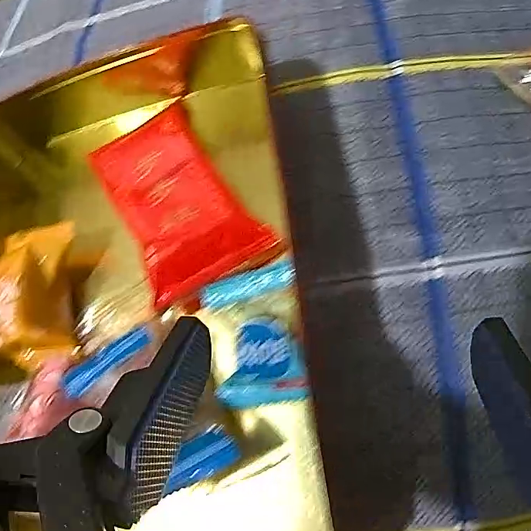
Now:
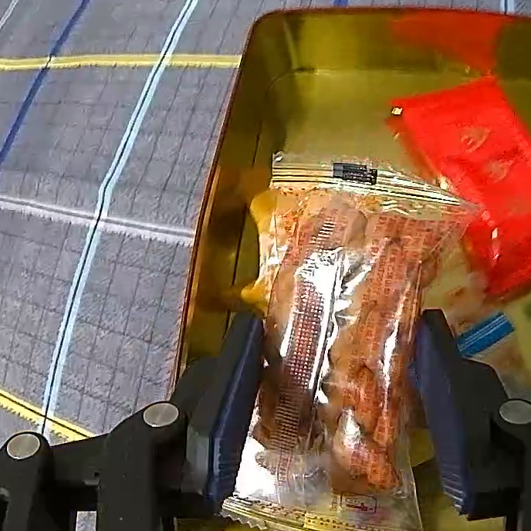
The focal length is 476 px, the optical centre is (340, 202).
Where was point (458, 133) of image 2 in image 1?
[134, 166]
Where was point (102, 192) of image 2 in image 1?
out of view
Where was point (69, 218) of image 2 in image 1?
out of view
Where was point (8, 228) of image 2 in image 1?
out of view
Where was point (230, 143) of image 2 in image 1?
out of view
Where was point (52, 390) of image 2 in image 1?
out of view
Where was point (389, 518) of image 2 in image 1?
out of view
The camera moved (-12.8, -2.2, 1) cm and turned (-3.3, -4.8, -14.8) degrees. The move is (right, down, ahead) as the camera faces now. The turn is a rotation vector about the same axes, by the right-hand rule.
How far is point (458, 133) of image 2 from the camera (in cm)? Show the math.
In image 1: (134, 166)
Lens distortion: too large to triangulate
Depth: about 21.2 cm
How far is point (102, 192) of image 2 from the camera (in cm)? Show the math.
In image 1: out of view, so can't triangulate
Depth: about 23.7 cm
